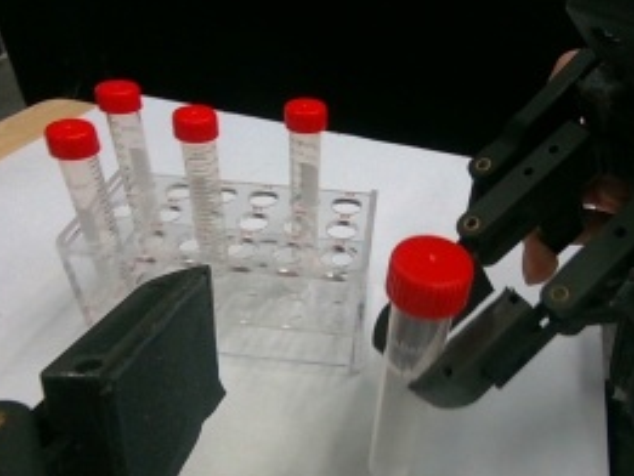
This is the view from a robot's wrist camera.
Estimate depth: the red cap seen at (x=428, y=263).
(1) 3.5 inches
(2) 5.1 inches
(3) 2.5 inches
(2)

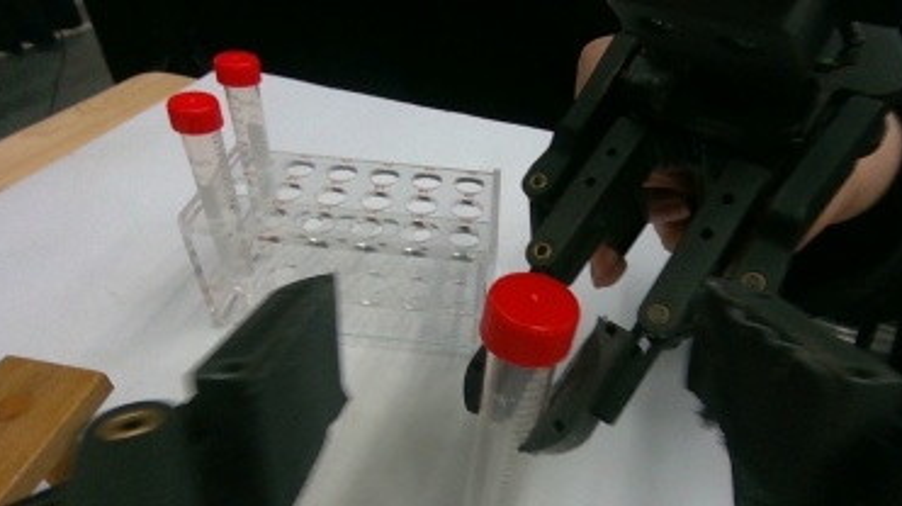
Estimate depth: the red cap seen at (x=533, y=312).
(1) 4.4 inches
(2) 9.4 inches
(1)

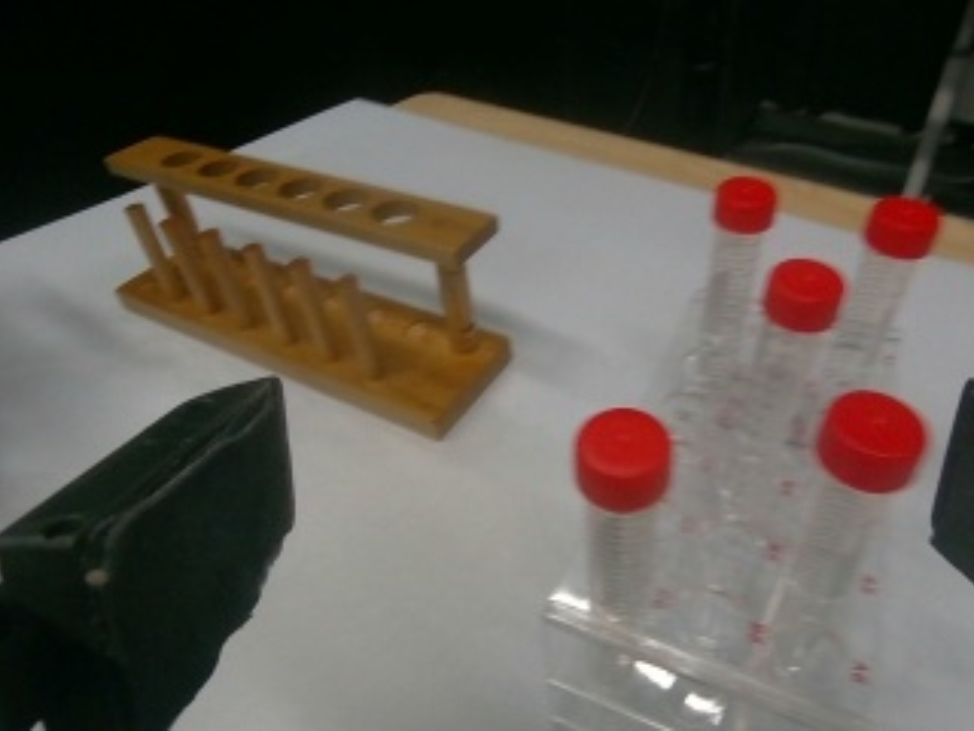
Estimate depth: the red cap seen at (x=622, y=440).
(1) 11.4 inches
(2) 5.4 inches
(2)

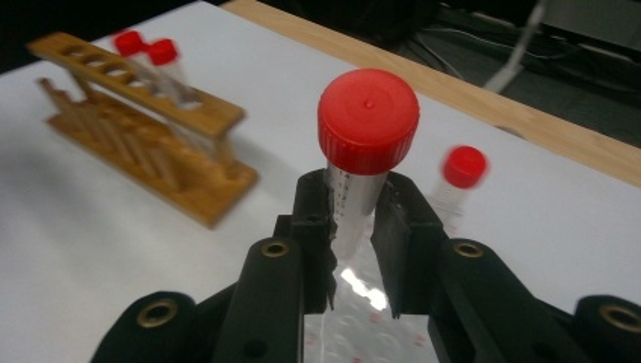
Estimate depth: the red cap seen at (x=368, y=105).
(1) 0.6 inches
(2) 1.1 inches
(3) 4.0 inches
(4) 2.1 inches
(4)

